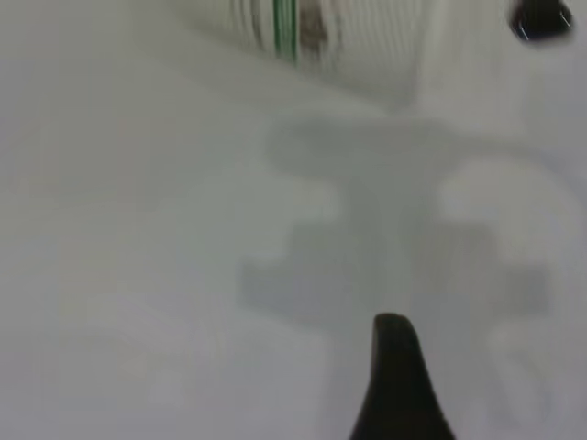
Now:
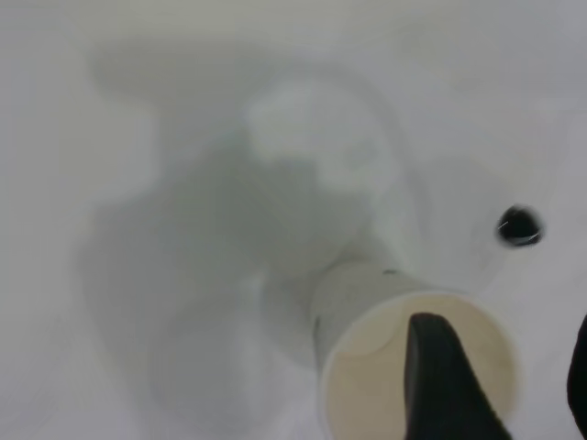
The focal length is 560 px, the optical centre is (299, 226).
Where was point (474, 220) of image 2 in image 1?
[482, 27]
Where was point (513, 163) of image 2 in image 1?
out of view
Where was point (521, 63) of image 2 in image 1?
out of view
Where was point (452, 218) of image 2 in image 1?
[453, 26]
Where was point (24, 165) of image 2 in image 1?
out of view
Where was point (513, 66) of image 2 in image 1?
out of view
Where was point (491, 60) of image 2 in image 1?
out of view
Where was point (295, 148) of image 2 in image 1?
out of view
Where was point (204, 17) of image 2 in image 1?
out of view
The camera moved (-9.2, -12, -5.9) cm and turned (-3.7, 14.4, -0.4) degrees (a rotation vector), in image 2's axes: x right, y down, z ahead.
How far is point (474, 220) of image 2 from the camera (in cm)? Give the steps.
Match in image 1: (482, 27)
Lens distortion: small
Corrected for the turn = (482, 27) rotated by (3.7, -14.4, 0.4) degrees = (339, -3)
Parallax in y = -3 - 220 = -223 px
Pixels from centre = -3 - 226 = -229 px
Depth = (focal length · move down - pixels from centre · move ahead) / parallax = (560 · (-12) - (-229) · (-5.9)) / (-223) = (-6720 - 1351.1) / (-223) = -8071.1 / (-223) = 36.2 cm
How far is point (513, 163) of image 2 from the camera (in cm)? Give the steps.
Match in image 1: out of view, so can't triangulate
Depth by eye ≈ 35.9 cm
